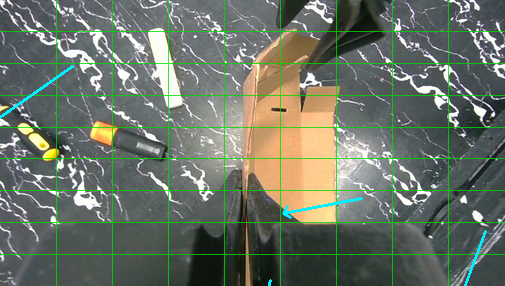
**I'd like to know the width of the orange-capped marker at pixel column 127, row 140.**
Something like 2.7 centimetres.

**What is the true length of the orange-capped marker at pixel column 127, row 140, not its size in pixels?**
10.8 centimetres, roughly.

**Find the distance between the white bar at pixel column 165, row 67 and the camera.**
It's roughly 37.1 centimetres from the lens.

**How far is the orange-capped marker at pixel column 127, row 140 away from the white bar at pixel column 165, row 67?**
Straight line: 11.8 centimetres.

